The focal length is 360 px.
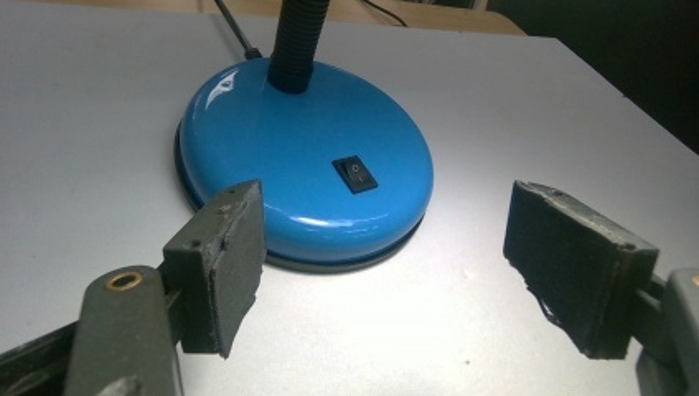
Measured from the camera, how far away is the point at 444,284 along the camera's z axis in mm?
183

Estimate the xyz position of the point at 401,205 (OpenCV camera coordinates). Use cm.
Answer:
(2.5, 0.3, 17.5)

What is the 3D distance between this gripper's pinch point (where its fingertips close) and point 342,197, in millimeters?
56

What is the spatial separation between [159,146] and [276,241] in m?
0.09

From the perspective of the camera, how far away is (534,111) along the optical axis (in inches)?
13.40

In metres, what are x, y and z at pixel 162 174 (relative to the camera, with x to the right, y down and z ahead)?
(-0.091, -0.012, 0.172)

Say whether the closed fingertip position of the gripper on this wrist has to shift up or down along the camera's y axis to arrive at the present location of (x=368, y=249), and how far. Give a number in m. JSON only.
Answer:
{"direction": "down", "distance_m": 0.022}

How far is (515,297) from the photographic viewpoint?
192 millimetres

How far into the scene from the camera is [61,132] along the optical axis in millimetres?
170

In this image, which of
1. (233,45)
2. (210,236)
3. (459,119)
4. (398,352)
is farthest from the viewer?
(459,119)

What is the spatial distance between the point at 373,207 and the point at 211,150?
0.254ft

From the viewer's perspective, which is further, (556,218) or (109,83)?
(109,83)

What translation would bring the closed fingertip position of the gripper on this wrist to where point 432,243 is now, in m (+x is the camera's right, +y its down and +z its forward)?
(0.036, 0.023, 0.087)

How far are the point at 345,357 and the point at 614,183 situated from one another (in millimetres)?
292

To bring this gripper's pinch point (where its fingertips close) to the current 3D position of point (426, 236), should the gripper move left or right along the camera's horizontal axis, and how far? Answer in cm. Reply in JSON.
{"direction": "right", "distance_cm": 3.3}

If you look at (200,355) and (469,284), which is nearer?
(200,355)

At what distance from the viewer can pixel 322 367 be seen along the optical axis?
140 mm

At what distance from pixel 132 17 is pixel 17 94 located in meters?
0.10

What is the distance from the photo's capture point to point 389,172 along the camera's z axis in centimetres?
18.4

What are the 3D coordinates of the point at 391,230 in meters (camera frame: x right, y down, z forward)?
(0.020, 0.015, 0.170)

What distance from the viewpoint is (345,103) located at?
0.684 feet

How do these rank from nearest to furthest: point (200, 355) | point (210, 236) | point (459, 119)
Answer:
point (210, 236) → point (200, 355) → point (459, 119)

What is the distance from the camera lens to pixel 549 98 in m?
0.37

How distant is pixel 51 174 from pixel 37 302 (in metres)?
0.06

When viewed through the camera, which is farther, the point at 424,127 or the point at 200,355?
the point at 424,127

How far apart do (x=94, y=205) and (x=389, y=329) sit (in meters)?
0.14

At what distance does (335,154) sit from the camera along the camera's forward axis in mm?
181
